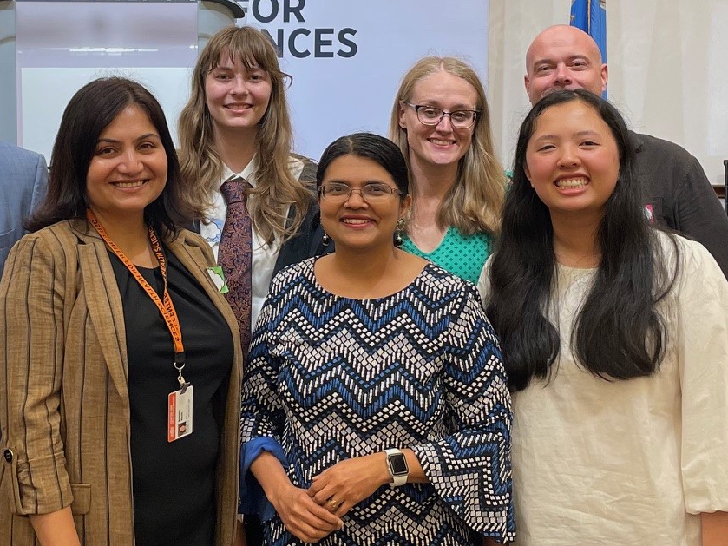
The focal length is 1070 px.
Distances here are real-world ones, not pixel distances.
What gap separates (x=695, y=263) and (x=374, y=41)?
352cm

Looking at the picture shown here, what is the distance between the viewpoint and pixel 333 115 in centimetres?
524

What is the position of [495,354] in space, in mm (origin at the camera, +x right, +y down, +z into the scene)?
(215, 132, 1890)

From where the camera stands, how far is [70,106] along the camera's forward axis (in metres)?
1.80

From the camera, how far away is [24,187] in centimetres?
212

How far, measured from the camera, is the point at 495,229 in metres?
2.35

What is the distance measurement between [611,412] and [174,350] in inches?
29.3

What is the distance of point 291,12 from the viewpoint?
519cm

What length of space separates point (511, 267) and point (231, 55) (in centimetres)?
81

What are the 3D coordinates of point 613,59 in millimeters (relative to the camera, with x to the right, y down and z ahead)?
(1437, -1262, 6421)

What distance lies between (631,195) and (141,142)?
2.75ft

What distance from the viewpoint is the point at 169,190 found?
6.32 feet

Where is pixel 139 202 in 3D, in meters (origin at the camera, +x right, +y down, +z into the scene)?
(-0.39, -0.12, 1.80)

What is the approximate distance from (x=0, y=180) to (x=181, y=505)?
2.49 feet

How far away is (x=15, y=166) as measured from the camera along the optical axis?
7.01ft

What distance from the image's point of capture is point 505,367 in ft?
6.42

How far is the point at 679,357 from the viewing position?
1910 millimetres

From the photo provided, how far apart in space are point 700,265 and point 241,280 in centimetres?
89
